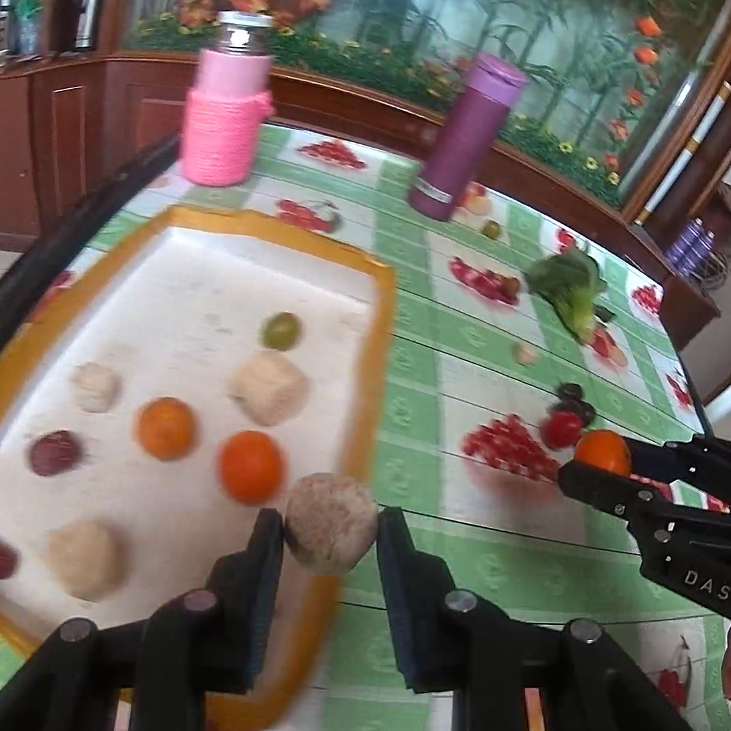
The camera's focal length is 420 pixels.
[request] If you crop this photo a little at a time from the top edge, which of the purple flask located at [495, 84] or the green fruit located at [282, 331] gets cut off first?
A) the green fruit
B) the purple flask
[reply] B)
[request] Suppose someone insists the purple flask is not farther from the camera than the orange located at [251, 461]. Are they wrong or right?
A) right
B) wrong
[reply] B)
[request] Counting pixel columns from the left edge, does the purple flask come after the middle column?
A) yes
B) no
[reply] A)
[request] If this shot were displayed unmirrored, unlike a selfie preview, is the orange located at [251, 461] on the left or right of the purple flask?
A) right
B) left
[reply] B)
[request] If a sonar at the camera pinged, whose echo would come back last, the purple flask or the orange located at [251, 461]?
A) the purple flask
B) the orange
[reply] A)
